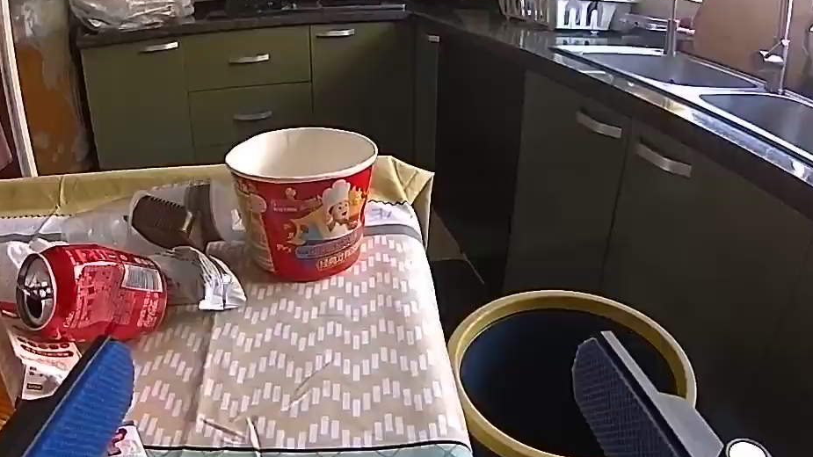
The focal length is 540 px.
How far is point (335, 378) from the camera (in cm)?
37.5
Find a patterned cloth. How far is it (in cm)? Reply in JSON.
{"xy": [334, 344], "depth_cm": 40.9}
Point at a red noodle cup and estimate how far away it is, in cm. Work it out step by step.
Pixel: (303, 199)
Edges: (238, 211), (369, 196)
Size in pixels = sqrt((369 - 238)^2 + (211 - 196)^2) = 132 px
Actual size: about 11.6 cm
Distance from the camera = focal length * actual size / size in pixels = 540 * 11.6 / 132 = 47.5 cm
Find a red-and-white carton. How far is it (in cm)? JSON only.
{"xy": [39, 358], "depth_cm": 30.3}
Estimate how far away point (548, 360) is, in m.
0.53
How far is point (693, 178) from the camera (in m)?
0.67
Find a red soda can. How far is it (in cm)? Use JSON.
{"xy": [92, 296], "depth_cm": 34.7}
